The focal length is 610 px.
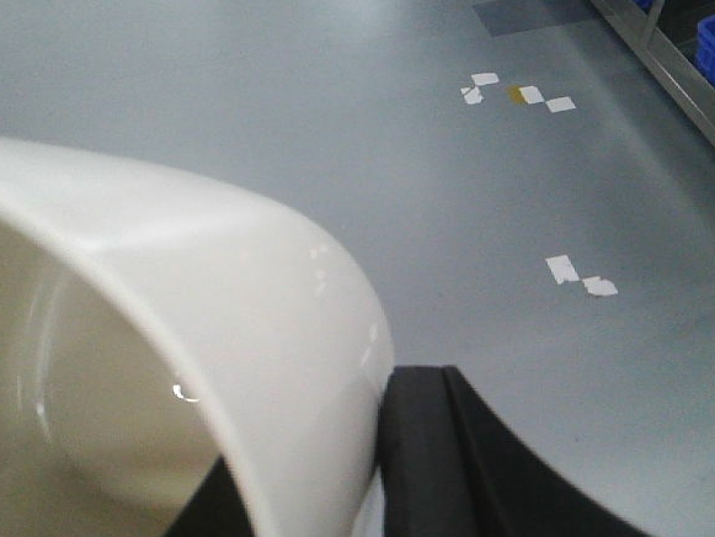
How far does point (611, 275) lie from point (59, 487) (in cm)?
121.6

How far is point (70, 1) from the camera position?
1973 mm

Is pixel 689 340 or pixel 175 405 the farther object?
pixel 689 340

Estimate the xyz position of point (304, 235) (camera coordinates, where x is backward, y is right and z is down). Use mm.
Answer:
(-126, -11, -7)

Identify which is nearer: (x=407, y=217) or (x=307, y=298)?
(x=307, y=298)

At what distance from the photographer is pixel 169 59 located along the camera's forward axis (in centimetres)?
175.3

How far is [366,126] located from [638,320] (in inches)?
30.75

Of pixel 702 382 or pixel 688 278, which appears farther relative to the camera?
pixel 688 278

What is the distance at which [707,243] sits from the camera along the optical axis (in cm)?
126.0

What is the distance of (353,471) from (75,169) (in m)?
0.068

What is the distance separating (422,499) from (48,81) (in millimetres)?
1955

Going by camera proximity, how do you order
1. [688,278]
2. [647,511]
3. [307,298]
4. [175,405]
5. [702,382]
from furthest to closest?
[688,278], [702,382], [647,511], [175,405], [307,298]

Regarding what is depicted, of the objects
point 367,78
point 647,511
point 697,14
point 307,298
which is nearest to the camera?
point 307,298

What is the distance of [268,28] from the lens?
1.805 meters

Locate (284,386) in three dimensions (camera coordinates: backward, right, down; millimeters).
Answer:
(-89, -11, 17)

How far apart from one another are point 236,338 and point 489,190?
134.7 centimetres

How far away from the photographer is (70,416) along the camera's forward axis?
6.89 inches

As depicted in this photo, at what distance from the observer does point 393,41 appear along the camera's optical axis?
5.661 feet

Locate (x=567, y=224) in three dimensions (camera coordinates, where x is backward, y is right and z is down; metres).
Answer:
(-1.312, 0.454, -0.095)

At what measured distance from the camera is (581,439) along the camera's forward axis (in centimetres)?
105.2

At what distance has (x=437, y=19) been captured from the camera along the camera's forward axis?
5.813 feet

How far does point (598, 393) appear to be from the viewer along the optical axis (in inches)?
43.07

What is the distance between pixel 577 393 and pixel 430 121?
764mm
